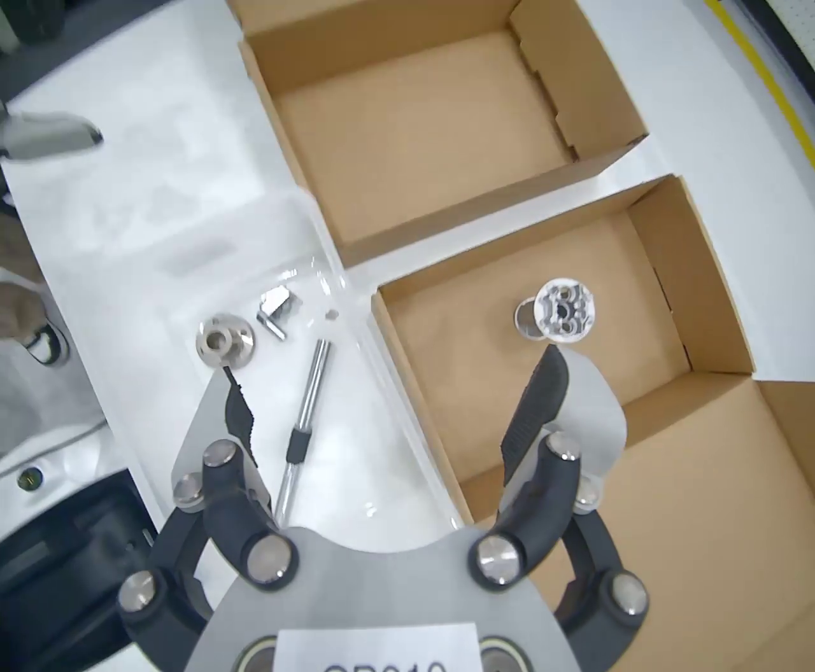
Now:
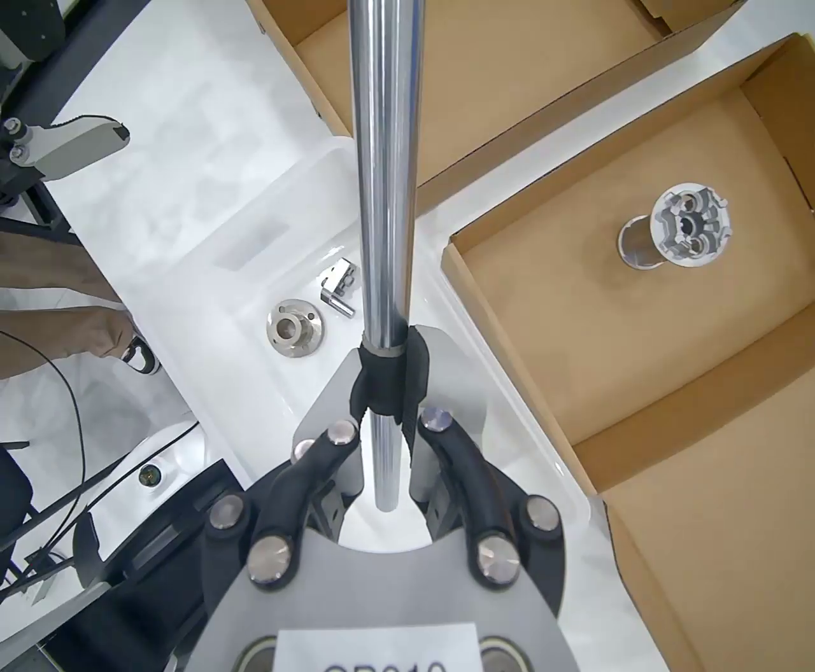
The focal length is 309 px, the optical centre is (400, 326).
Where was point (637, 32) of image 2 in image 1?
[553, 154]
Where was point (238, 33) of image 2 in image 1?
[228, 69]
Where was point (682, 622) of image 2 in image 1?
hidden
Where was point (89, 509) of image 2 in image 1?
out of view
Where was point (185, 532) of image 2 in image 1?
[62, 549]
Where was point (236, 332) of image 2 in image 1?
[162, 337]
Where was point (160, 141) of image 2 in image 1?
[128, 143]
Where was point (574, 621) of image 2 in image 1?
hidden
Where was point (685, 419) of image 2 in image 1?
hidden
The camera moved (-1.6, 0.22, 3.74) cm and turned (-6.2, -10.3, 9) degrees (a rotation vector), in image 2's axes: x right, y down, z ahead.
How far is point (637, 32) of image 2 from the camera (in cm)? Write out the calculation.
Match in image 1: (553, 154)
Lens distortion: too large to triangulate
Depth by eye ≈ 24.6 cm
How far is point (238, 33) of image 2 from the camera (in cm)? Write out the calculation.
Match in image 1: (228, 69)
Lens distortion: too large to triangulate
Depth by eye ≈ 28.8 cm
